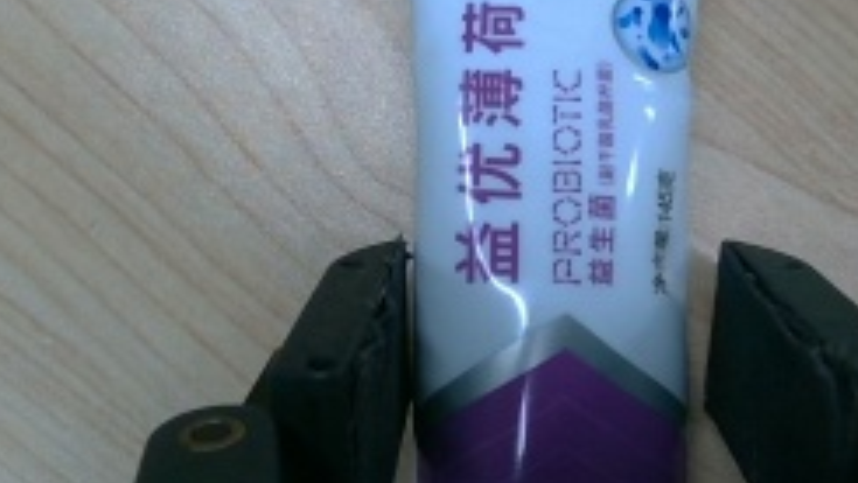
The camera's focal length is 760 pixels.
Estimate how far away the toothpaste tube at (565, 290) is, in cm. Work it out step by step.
Real span ≈ 3.2 cm
Edges: (414, 290), (684, 290)
Span in the image = 684 - 414 = 270 px
Depth = focal length × real span / span in the image = 760 × 3.2 / 270 = 9.0 cm
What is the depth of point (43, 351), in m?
0.113
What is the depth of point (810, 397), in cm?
7.1
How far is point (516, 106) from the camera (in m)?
0.098
